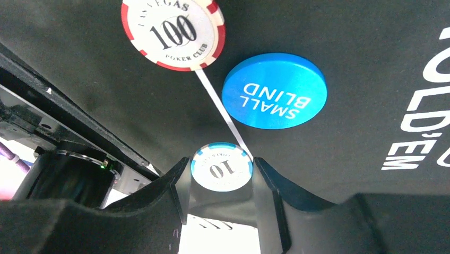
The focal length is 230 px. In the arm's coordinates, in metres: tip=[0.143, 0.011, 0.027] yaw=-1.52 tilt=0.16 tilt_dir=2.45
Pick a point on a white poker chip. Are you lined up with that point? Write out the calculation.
White poker chip: pixel (221, 168)
Where the gripper would land: (222, 158)
Gap right in the picture ≈ 0.000 m
Gap up in the picture ≈ 0.001 m
Picture right, in the arm's axes = (cos(yaw), sin(yaw)) = (cos(-1.52), sin(-1.52)) = (0.051, -0.999)
Picture up, in the arm's axes = (-sin(yaw), cos(yaw)) = (0.999, 0.051)
Move = gap right × picture right + gap up × picture up = 0.000 × (0.051, -0.999) + 0.001 × (0.999, 0.051) = (0.001, 0.000) m
New position = tip + move = (0.143, 0.011) + (0.001, 0.000) = (0.144, 0.011) m
Distance to move = √(0.001² + 0.000²) = 0.001 m
Lined up (within 0.02 m)? 0.001 < 0.02, so yes
